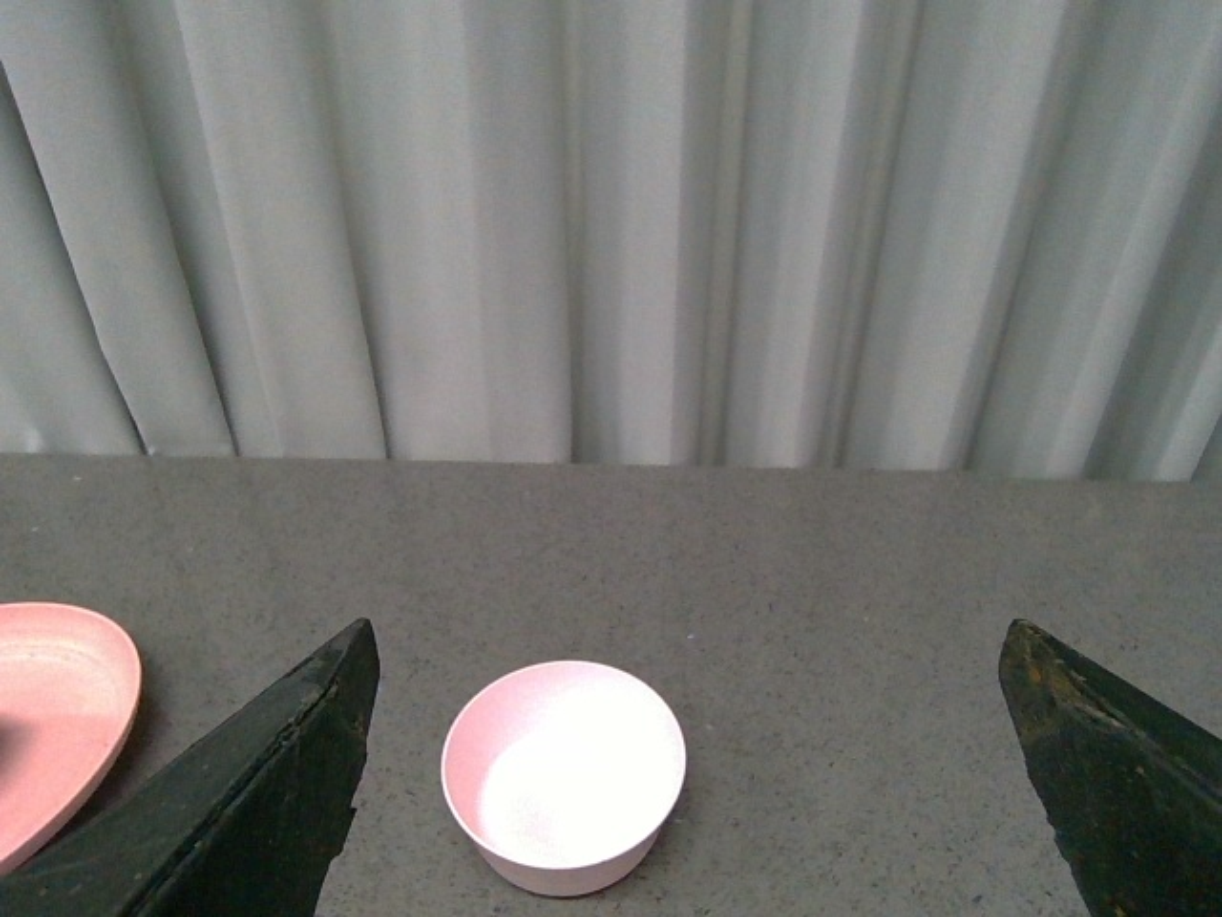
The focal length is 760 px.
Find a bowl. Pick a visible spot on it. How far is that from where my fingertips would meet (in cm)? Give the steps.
Where the fingertips would meet: at (671, 638), depth: about 10.0 cm
Bowl: at (564, 774), depth: about 41.7 cm
Ahead = object depth - fingertip depth = 41.7 - 10.0 = 31.7 cm
Right of the fingertips: about -3.4 cm
Down from the fingertips: about 14.6 cm
Total distance = sqrt(ahead^2 + right^2 + down^2) = sqrt(31.7^2 + (-3.4)^2 + 14.6^2) = 35.1 cm
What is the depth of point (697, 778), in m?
0.415
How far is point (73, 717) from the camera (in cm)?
44.0
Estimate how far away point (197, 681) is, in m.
0.472
